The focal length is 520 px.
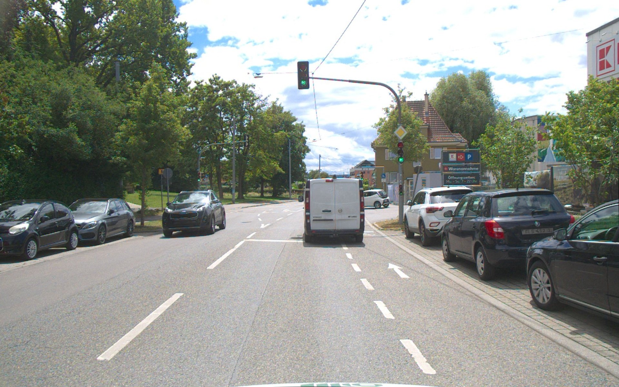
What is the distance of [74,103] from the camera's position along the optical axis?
2236 cm

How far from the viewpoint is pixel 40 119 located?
2162 cm

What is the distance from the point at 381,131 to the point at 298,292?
1624 centimetres

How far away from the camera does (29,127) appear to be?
19.0 meters

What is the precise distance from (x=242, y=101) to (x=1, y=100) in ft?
179

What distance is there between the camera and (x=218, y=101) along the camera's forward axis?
69.4 meters

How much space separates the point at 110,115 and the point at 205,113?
4963 centimetres

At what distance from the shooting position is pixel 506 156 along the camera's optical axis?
22.0m

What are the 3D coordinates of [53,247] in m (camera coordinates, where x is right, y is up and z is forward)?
(-7.35, -1.54, 14.66)

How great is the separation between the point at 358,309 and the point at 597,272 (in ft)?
9.40

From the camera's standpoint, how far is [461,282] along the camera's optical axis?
8.99m

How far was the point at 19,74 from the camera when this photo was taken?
21.6m

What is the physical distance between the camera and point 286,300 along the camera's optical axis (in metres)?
7.40

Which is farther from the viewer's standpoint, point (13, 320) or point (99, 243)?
point (99, 243)

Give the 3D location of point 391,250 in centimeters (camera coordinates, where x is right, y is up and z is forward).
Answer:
(208, -154, 1401)

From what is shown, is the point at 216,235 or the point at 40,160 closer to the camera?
the point at 216,235

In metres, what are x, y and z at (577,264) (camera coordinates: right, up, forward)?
(3.03, -0.81, 6.00)

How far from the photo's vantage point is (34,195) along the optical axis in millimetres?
20936

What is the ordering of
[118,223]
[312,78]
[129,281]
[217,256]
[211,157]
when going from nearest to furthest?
[129,281] < [217,256] < [118,223] < [312,78] < [211,157]

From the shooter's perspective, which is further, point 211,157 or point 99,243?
point 211,157

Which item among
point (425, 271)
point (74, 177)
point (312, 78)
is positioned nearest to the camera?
point (425, 271)

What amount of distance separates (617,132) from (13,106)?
69.0 feet

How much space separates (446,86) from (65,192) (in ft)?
198
